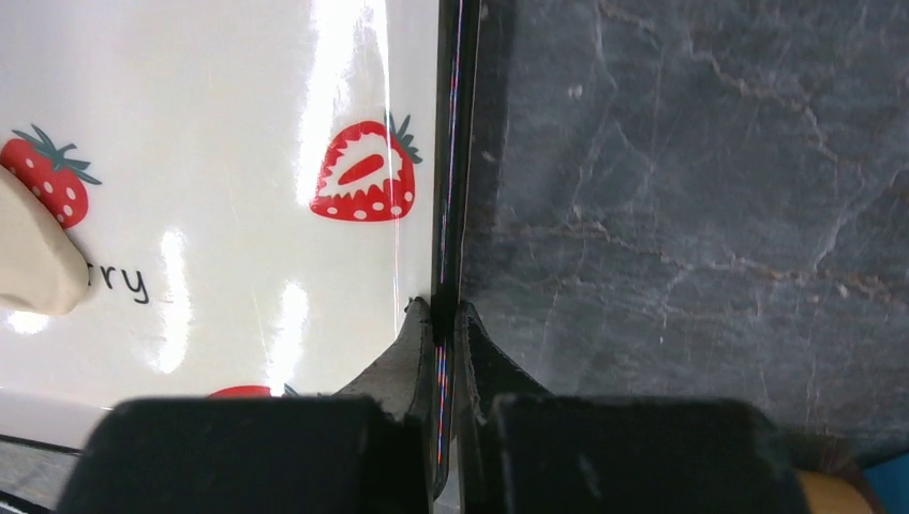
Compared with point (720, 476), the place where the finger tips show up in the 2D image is higher.
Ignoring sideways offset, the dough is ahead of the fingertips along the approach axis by 2.7 cm.
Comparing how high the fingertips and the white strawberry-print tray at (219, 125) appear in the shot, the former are lower.
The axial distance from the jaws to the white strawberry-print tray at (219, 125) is 3.7 cm.
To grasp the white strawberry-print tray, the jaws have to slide left.
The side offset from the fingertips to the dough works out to 15.3 cm left.
